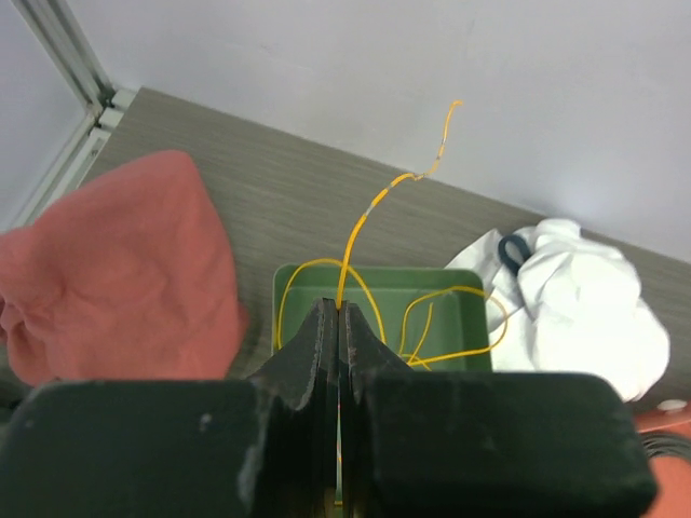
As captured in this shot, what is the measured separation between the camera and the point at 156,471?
2.9cm

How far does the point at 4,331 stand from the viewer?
293mm

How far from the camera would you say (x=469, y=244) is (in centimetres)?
45.1

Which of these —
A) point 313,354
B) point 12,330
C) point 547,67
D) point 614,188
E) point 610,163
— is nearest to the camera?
point 313,354

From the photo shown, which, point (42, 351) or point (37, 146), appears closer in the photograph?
point (42, 351)

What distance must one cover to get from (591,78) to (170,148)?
0.396 m

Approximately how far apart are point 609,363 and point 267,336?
29.9 cm

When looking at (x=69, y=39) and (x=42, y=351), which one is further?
(x=69, y=39)

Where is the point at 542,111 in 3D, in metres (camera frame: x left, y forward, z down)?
(-0.163, 0.349, -0.124)

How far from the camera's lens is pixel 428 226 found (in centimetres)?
45.4

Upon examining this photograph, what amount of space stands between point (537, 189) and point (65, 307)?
0.432 meters

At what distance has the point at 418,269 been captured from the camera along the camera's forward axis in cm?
36.8

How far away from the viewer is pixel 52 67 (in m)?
0.426

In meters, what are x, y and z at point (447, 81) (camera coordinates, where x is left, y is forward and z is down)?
(-0.084, 0.350, -0.149)

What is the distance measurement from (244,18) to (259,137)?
0.443 feet

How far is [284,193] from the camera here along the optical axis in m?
0.447

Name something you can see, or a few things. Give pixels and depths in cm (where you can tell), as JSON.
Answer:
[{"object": "yellow cable", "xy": [356, 232]}, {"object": "tray", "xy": [432, 289], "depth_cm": 41.9}]

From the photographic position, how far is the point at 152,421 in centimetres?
3.2
